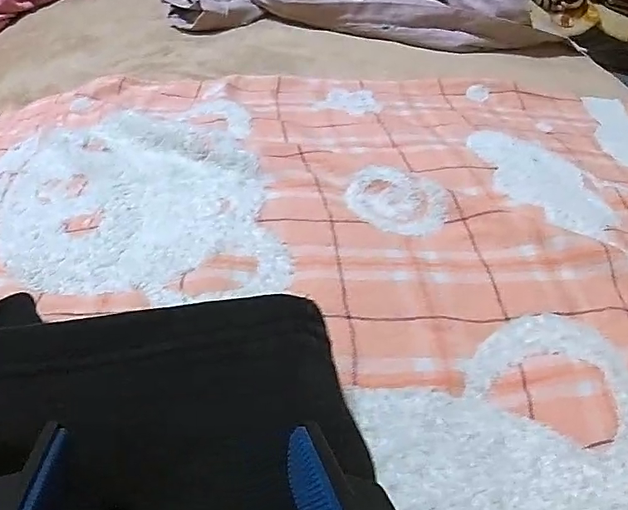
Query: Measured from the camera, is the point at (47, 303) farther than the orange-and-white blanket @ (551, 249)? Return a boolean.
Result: False
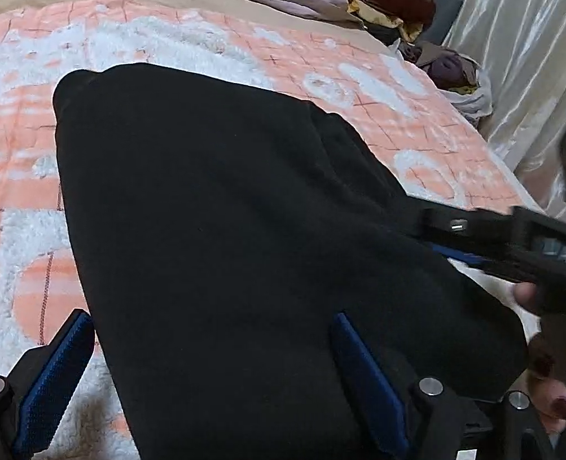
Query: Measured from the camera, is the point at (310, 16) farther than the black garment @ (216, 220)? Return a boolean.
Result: True
